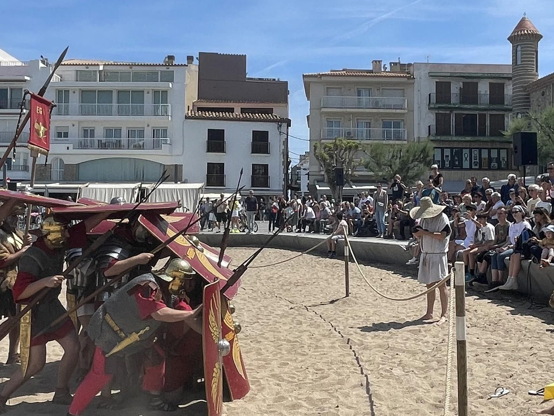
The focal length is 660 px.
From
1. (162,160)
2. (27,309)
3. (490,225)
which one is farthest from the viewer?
(162,160)

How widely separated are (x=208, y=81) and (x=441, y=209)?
42607mm

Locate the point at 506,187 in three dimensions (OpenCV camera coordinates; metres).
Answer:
(4.89, -0.43, 13.74)

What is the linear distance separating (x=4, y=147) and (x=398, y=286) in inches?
1387

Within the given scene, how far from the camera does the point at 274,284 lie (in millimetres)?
13827

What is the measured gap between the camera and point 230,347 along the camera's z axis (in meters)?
5.47

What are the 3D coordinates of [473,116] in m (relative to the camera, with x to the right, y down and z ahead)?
(14.04, -6.52, 46.05)

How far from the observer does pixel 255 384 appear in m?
6.14

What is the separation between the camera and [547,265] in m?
9.26

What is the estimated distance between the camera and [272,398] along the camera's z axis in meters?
5.72

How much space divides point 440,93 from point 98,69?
76.8ft

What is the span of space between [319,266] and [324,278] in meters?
2.39

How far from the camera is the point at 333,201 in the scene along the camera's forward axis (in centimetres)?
2937

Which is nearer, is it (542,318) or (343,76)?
(542,318)

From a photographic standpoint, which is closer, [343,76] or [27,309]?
[27,309]

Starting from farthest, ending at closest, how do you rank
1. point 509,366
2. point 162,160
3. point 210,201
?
point 162,160 → point 210,201 → point 509,366

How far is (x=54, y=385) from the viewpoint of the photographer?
250 inches

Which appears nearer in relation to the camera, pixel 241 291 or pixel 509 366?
pixel 509 366

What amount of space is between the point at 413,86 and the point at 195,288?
42.9 metres

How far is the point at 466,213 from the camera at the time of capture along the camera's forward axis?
12.5 metres

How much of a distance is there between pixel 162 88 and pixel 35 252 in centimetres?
3969

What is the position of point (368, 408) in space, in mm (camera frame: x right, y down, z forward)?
(741, 1609, 5301)

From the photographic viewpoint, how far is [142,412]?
5.46m
